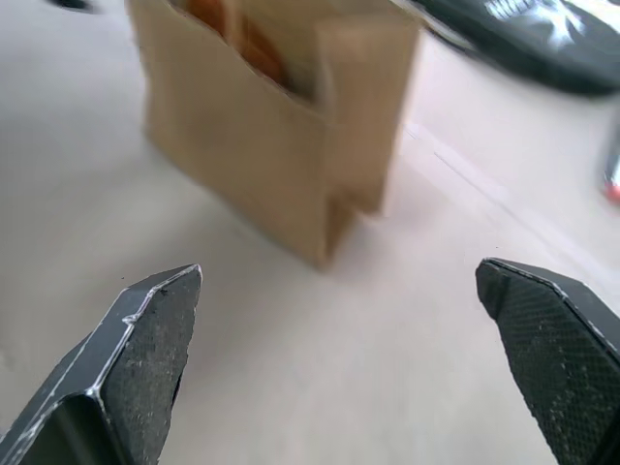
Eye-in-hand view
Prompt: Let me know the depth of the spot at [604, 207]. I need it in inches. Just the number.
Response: 14

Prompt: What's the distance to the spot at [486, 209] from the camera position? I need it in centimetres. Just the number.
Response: 32

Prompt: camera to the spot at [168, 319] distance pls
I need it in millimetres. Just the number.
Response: 79

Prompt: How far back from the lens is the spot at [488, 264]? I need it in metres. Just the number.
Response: 0.10

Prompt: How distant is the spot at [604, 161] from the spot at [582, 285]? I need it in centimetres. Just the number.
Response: 41

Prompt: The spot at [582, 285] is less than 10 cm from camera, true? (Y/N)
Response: Y

